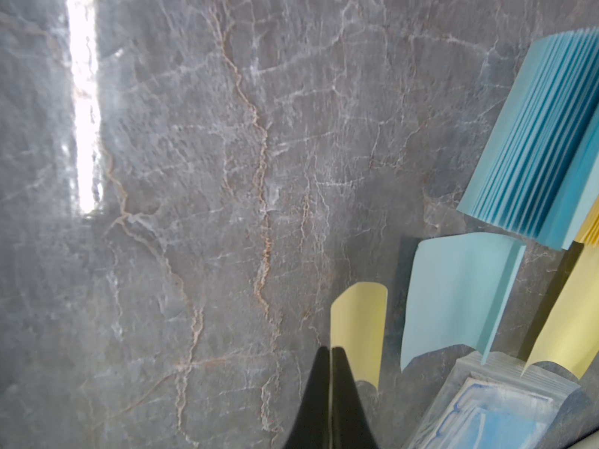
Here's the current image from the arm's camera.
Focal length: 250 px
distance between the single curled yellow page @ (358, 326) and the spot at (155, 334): 10 centimetres
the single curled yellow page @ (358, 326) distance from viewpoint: 14 centimetres
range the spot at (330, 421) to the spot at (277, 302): 7 centimetres
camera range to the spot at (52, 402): 12 centimetres
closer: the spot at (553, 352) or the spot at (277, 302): the spot at (277, 302)
